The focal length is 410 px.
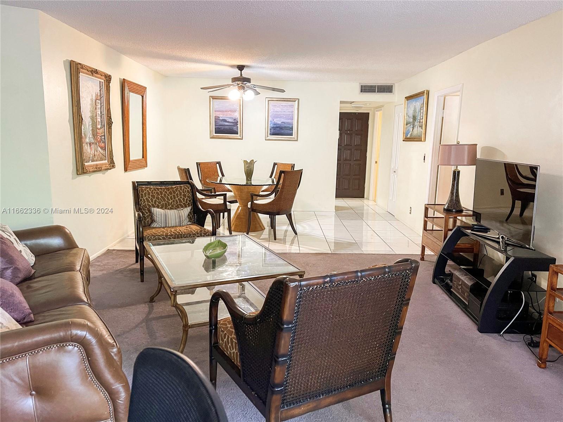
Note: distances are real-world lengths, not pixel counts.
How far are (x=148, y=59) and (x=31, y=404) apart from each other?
205 inches

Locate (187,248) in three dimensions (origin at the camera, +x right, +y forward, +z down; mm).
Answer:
(-749, 3295, 295)

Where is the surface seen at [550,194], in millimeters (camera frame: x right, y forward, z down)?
(2066, 3180, -123)

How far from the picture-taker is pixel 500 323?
2.95 meters

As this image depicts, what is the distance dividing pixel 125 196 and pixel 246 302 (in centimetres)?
339

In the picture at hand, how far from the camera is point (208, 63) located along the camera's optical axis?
5.80 metres

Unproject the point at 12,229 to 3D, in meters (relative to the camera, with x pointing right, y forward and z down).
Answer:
(-2.36, 3.62, 0.16)

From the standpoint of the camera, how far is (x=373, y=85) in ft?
24.8

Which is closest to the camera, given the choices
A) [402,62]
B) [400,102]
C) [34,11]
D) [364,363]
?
[364,363]

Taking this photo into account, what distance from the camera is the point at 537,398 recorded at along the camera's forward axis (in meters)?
2.21

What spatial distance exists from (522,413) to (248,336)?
4.83 feet

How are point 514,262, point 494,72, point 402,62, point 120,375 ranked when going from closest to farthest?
point 120,375
point 514,262
point 494,72
point 402,62

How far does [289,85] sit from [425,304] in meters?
5.20

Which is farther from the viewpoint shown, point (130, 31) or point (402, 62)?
point (402, 62)

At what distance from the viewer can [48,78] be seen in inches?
141

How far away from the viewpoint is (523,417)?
2.05m

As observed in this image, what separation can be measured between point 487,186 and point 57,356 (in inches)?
136

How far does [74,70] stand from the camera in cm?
395

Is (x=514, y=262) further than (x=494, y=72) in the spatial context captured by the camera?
No

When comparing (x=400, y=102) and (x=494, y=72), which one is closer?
(x=494, y=72)

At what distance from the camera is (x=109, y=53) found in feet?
16.2

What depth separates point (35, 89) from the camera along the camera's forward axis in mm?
3492

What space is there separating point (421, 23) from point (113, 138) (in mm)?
3701
